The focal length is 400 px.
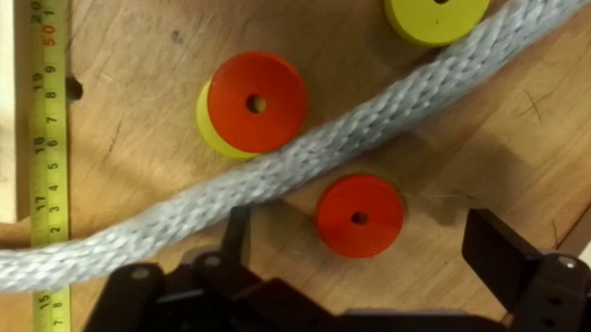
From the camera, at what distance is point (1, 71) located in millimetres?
148

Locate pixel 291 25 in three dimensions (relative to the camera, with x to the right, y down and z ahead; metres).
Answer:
(-0.001, -0.055, 0.157)

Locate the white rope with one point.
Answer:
(369, 117)

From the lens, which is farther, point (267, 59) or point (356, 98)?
point (356, 98)

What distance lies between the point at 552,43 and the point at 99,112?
0.601 ft

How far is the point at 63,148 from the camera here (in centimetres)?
16.7

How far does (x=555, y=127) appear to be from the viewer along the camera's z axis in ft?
0.557

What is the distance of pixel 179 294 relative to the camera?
0.357 ft

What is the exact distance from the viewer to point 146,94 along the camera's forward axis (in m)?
0.163

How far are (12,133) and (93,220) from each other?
0.048m

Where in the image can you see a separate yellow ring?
(416, 12)

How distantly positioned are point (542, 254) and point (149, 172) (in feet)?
0.486

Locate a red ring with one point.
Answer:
(265, 73)

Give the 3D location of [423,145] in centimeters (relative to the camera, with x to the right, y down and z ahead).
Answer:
(5.3, -0.9, 17.1)

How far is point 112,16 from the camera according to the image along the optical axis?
15.5cm

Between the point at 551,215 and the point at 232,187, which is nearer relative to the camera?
the point at 232,187

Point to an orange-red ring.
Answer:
(358, 243)

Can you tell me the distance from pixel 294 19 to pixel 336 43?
1.9 cm

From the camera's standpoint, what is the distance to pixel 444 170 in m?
0.174

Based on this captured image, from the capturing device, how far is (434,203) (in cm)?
17.8

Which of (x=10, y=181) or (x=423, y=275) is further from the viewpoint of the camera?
(x=423, y=275)
